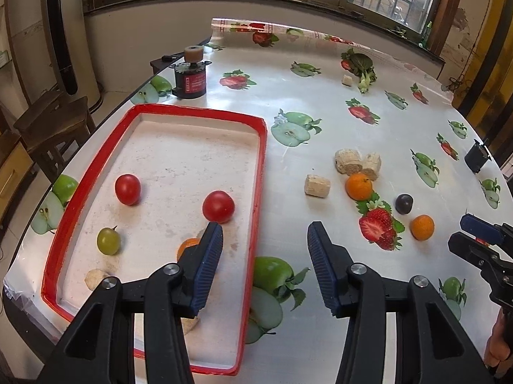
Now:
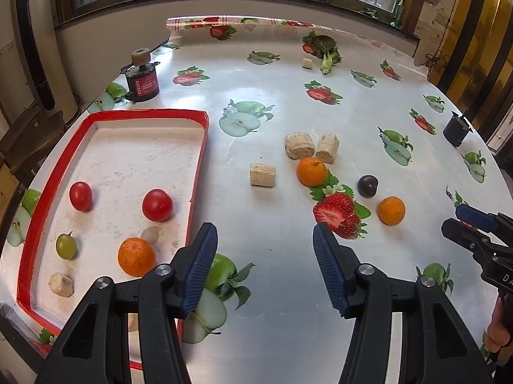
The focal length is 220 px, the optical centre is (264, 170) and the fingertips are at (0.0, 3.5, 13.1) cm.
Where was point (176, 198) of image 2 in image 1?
[235, 201]
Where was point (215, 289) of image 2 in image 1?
[273, 291]
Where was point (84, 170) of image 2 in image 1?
[128, 162]
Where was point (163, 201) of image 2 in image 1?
[227, 203]
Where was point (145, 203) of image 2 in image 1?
[206, 204]
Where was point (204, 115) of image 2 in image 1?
[262, 122]
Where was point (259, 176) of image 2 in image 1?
[316, 187]
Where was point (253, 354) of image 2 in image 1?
[302, 354]
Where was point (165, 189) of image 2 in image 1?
[226, 192]
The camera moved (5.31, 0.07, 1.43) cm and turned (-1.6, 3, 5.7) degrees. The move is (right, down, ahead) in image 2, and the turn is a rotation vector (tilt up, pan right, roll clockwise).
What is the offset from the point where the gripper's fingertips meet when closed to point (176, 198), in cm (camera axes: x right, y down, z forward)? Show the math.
Match in image 1: (235, 201)
Lens distortion: too large to triangulate
Depth by eye ≈ 22.4 cm
Right of the camera ≈ -9.6 cm
Down from the camera ≈ 3.0 cm
From the fingertips = (right, down, depth) - fingertips = (-9.6, 3.0, 22.4) - (0.0, 3.5, 13.1) = (-9.6, -0.5, 9.3) cm
Would closing now pinch that exact spot? no
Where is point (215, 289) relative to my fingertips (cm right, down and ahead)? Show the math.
Match in image 1: (273, 291)
Lens distortion: too large to triangulate
Depth by eye ≈ 17.2 cm
Right of the camera ≈ -4.4 cm
Down from the camera ≈ 10.6 cm
From the fingertips = (right, down, depth) - fingertips = (-4.4, 10.6, 17.2) - (0.0, 3.5, 13.1) = (-4.4, 7.1, 4.1) cm
Would closing now pinch that exact spot? no
